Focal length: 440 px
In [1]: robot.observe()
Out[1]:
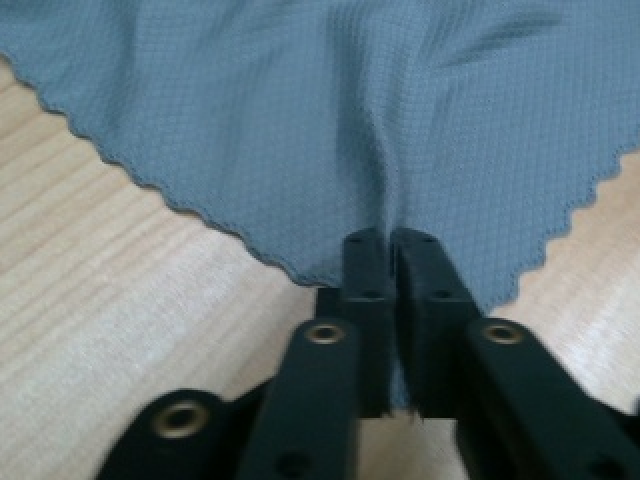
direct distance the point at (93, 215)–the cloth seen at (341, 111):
7.4 centimeters
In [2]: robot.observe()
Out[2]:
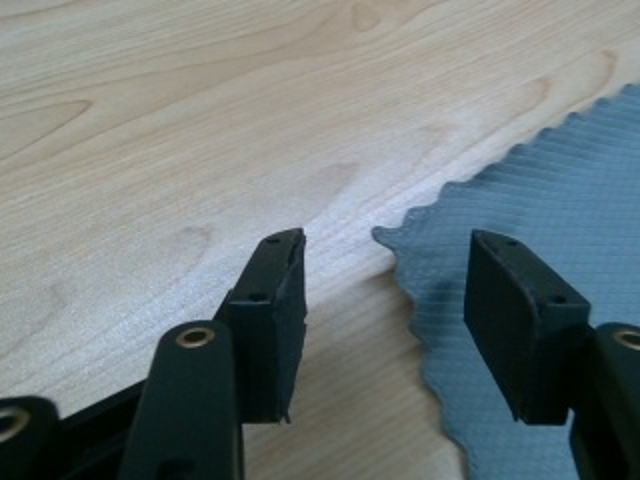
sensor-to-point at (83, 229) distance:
13.4 centimeters
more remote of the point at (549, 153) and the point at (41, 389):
the point at (549, 153)
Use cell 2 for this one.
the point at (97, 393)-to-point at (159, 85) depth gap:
3.9 centimeters
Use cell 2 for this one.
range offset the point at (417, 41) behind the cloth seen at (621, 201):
2.7 centimeters
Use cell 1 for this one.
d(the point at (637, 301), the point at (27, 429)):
15.4 centimeters
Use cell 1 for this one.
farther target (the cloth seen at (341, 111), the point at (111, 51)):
the point at (111, 51)
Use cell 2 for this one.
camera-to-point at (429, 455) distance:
11.0 centimeters
